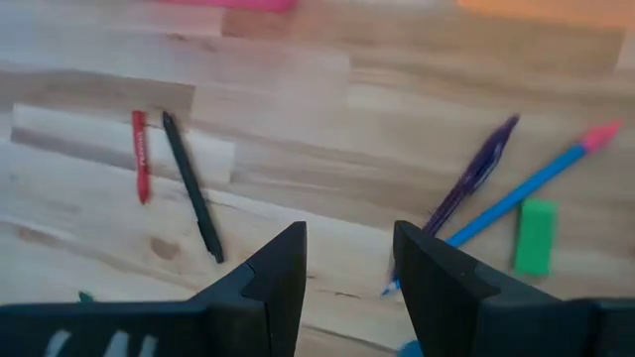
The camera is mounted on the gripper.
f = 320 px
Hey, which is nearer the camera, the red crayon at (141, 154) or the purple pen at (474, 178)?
the purple pen

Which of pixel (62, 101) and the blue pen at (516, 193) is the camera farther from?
pixel (62, 101)

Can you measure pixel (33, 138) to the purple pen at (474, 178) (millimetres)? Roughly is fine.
447 mm

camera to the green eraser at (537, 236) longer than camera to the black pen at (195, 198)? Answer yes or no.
no

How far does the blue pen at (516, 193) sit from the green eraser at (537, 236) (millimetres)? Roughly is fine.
30 mm

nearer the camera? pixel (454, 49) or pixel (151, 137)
pixel (454, 49)

